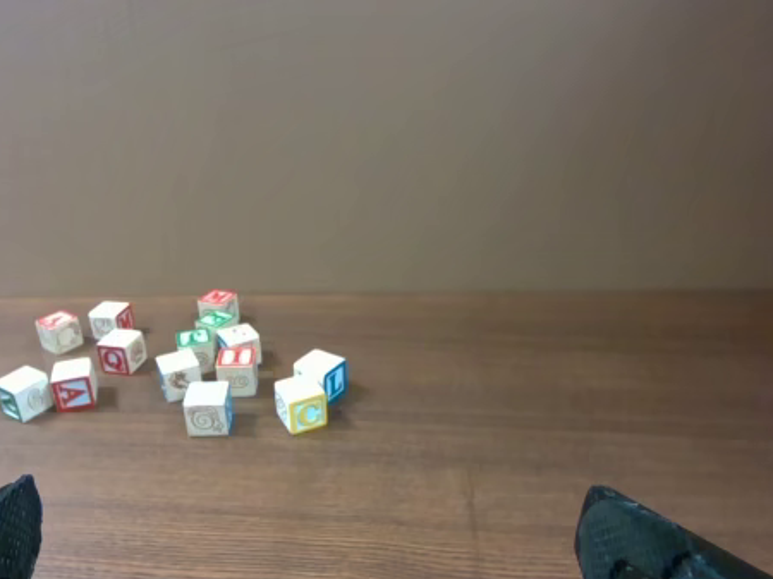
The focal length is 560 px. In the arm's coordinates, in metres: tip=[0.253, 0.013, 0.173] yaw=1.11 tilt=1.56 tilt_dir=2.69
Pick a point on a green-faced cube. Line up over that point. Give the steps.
Green-faced cube: at (194, 341)
Going straight down, the gripper lands: below the image
Offset right in the image ≈ -0.109 m
Offset up in the image ≈ 0.353 m
Image right, in the arm's axes = (cos(yaw), sin(yaw)) = (cos(1.11), sin(1.11)) = (0.445, 0.896)
Image up, in the arm's axes = (-sin(yaw), cos(yaw)) = (-0.896, 0.445)
Move = offset right × image right + offset up × image up = -0.109 × (0.445, 0.896) + 0.353 × (-0.896, 0.445) = (-0.365, 0.059) m
New position = tip + move = (0.253, 0.013) + (-0.365, 0.059) = (-0.112, 0.072) m
Distance to move = √((-0.365)² + 0.059²) = 0.370 m
Lined up before the move (within 0.02 m)? 0.370 ≥ 0.02, so no
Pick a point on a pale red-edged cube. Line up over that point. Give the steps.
Pale red-edged cube: at (121, 346)
Going straight down, the gripper lands: below the image
Offset right in the image ≈ -0.175 m
Offset up in the image ≈ 0.353 m
Image right, in the arm's axes = (cos(yaw), sin(yaw)) = (cos(1.11), sin(1.11)) = (0.445, 0.896)
Image up, in the arm's axes = (-sin(yaw), cos(yaw)) = (-0.896, 0.445)
Move = offset right × image right + offset up × image up = -0.175 × (0.445, 0.896) + 0.353 × (-0.896, 0.445) = (-0.394, 0.000) m
New position = tip + move = (0.253, 0.013) + (-0.394, 0.000) = (-0.141, 0.013) m
Distance to move = √((-0.394)² + 0.000²) = 0.394 m
Lined up before the move (within 0.02 m)? 0.394 ≥ 0.02, so no
